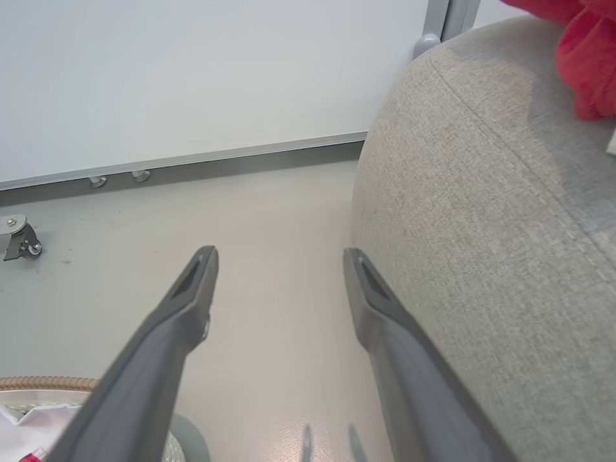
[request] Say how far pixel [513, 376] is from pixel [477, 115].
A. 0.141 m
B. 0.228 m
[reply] A
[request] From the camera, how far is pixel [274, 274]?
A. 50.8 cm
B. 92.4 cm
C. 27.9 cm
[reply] A
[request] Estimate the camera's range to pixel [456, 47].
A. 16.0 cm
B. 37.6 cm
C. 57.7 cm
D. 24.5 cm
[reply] D
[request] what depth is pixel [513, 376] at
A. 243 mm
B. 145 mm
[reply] B
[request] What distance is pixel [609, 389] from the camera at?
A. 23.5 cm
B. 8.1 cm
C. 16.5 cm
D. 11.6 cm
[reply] D
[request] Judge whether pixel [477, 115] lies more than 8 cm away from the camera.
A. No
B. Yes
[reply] B
